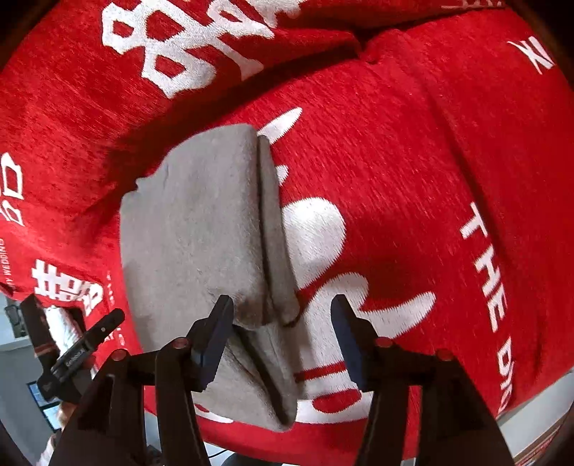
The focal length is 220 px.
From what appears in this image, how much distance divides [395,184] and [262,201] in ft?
0.331

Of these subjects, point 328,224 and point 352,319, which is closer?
point 352,319

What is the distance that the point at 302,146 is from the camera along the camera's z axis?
173mm

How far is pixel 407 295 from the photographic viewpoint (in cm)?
13.5

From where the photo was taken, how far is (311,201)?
0.544 ft

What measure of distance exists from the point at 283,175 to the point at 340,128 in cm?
6.3

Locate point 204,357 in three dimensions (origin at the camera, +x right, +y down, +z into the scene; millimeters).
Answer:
(-29, 45, 72)

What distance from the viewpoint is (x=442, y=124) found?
0.125 meters

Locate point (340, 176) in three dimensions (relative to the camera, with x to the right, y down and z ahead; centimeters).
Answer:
(4.5, -4.7, 15.9)

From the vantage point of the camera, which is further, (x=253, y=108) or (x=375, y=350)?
(x=253, y=108)

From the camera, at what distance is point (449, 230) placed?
0.404ft

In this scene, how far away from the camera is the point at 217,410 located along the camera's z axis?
15.4 cm

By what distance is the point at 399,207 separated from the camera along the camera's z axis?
14.0 cm

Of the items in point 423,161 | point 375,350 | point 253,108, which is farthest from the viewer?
point 253,108

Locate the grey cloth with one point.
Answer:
[194,222]

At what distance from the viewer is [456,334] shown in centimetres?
11.7

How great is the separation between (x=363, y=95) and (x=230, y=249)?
17.2cm

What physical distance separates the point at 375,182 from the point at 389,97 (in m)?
0.085
